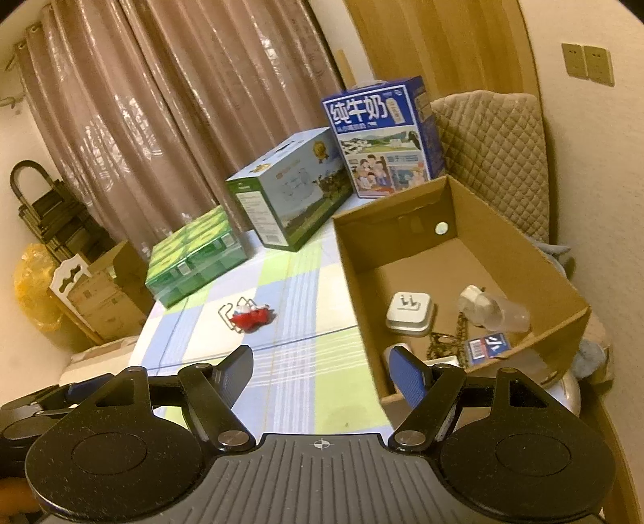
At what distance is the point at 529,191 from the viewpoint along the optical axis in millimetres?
697

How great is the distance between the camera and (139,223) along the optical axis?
1703mm

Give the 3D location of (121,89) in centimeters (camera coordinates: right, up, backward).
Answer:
(-113.1, 106.4, -115.8)

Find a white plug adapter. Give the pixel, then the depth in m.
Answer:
(411,312), 0.405 m

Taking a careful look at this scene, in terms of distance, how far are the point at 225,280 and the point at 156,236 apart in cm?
138.6

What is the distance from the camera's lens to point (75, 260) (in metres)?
1.312

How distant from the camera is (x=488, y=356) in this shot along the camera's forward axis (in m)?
0.304

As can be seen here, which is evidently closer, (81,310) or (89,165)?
(81,310)

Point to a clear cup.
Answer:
(507, 317)

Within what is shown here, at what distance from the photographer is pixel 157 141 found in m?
1.403

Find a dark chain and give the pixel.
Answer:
(443, 339)

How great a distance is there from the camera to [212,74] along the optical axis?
1242 mm

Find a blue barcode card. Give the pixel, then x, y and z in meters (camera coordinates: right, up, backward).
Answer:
(487, 347), at (0.196, -0.081, -0.313)

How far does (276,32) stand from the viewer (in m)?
1.090

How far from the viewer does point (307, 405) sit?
15.38 inches

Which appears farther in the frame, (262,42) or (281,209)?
(262,42)

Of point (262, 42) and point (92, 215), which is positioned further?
point (92, 215)

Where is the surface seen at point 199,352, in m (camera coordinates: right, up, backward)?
(-0.248, -0.146, -0.558)

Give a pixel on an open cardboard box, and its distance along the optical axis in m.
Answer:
[358, 250], 0.521 m

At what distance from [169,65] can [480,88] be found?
1.452 metres

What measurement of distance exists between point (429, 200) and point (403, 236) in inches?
3.06

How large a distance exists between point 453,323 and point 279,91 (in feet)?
4.570
